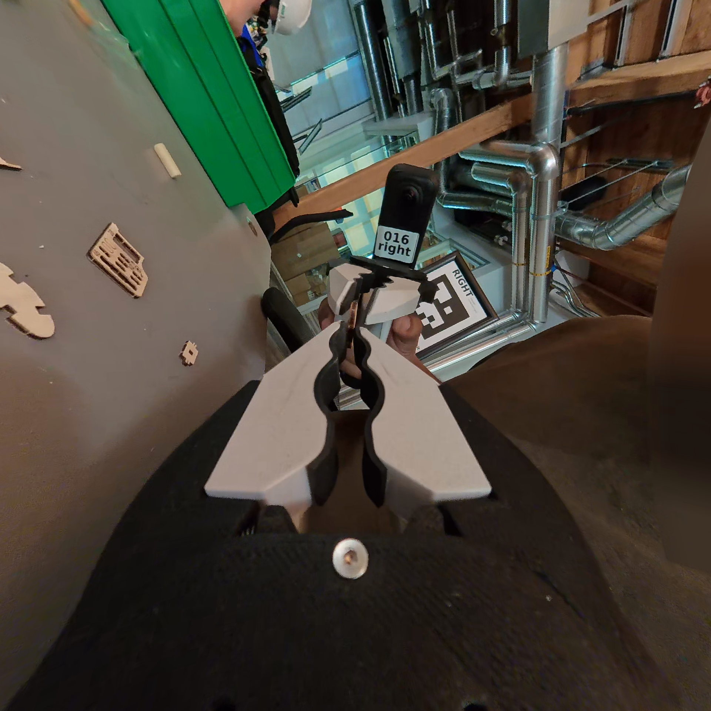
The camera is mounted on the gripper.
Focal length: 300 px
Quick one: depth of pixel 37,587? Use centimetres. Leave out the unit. 8
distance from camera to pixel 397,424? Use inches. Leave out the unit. 3
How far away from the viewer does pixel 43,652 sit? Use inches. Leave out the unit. 3
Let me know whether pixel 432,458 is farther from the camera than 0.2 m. No.
